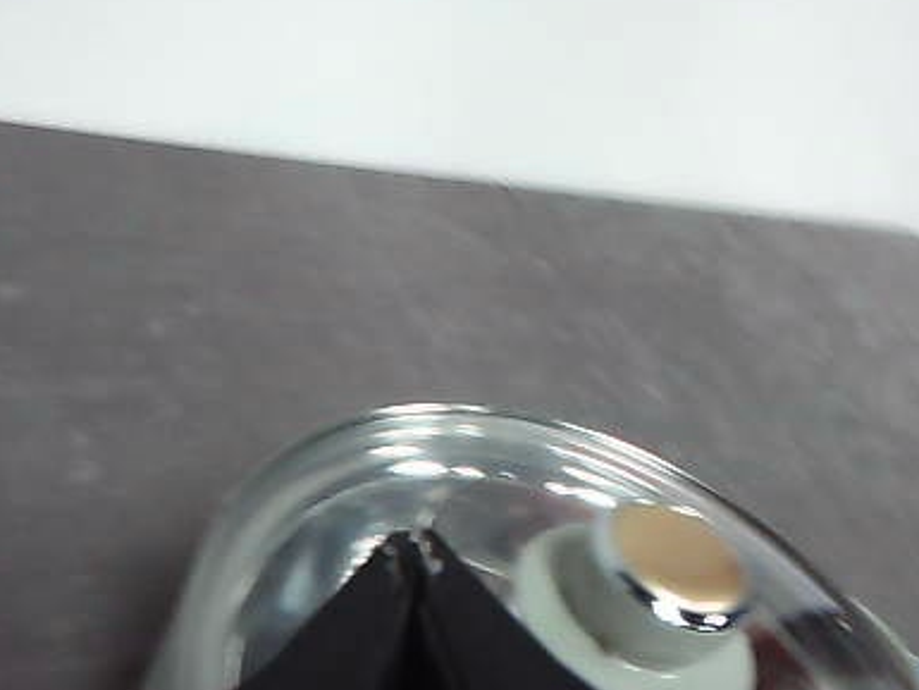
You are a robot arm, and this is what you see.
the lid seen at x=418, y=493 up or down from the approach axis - down
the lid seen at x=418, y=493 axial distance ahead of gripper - 0.219m
